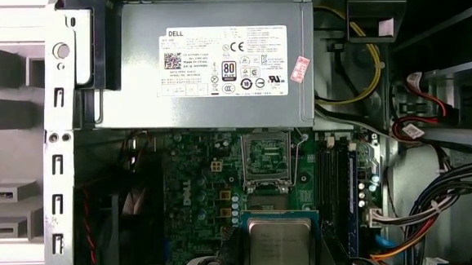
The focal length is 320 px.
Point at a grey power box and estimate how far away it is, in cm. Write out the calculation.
Location: (203, 60)
Edge pixels: (122, 61), (311, 61)
Span in pixels = 311 - 122 = 189 px
Actual span: about 11.5 cm
Distance from the camera = focal length * actual span / span in pixels = 320 * 11.5 / 189 = 19.5 cm
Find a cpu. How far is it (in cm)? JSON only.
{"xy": [279, 252], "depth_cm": 15.1}
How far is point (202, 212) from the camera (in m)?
0.330
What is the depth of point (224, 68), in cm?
19.6
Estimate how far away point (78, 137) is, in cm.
18.6
